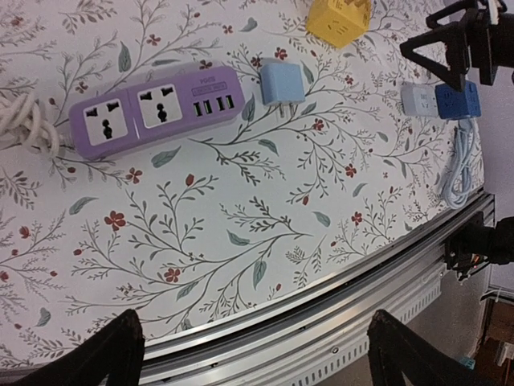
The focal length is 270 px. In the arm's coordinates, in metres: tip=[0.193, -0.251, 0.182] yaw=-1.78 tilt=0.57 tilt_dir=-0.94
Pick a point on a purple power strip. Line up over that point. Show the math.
Purple power strip: at (124, 120)
Where the gripper would land: (183, 239)
Error right in the image ~ -0.056 m
Error up in the image ~ 0.108 m
Image right, in the arm's axes = (cos(yaw), sin(yaw)) = (cos(-1.78), sin(-1.78)) = (-0.208, -0.978)
Image up, in the arm's axes = (-sin(yaw), cos(yaw)) = (0.978, -0.208)
Move = error right * image right + error up * image up = -0.056 * (-0.208, -0.978) + 0.108 * (0.978, -0.208) = (0.117, 0.032) m
Goal = tip + move = (0.193, -0.251) + (0.117, 0.032) = (0.310, -0.219) m
Length of the move = sqrt(0.117**2 + 0.032**2) = 0.121 m
Lined up before moving (within 0.02 m)? 0.121 >= 0.02, so no
